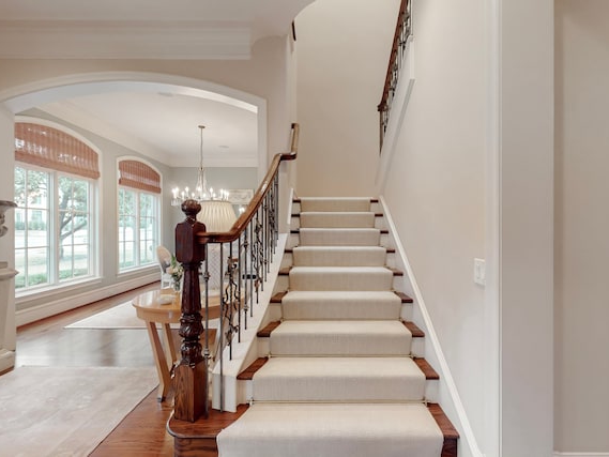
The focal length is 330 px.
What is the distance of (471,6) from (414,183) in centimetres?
122

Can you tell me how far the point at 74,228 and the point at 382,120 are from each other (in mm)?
5173

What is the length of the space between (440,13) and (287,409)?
8.42 ft

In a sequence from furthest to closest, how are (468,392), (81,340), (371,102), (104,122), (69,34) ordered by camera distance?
1. (104,122)
2. (371,102)
3. (81,340)
4. (69,34)
5. (468,392)

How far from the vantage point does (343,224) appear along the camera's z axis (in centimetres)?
360

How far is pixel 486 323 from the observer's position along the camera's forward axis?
1.44m

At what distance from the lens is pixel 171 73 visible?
3123mm

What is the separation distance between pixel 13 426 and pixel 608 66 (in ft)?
12.6

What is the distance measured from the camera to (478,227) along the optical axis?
156 centimetres

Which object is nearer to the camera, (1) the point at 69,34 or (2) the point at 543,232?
(2) the point at 543,232

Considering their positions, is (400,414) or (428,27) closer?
(400,414)

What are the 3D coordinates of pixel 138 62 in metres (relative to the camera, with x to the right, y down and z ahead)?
(-1.53, -1.54, 3.14)

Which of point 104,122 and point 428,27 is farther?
point 104,122

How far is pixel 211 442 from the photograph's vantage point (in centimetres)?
167

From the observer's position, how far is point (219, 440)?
166 cm

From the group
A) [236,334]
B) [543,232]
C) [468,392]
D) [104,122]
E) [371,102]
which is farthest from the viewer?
[104,122]

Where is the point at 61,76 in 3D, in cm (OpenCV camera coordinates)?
(-224, -140, 314)

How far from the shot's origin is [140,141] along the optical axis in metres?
6.97

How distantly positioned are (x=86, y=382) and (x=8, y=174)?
2.20 metres

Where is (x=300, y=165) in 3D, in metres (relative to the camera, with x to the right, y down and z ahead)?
(-0.06, -0.93, 4.90)

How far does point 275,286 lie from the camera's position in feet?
8.83

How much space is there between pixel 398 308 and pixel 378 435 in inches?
40.2

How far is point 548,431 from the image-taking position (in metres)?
1.39
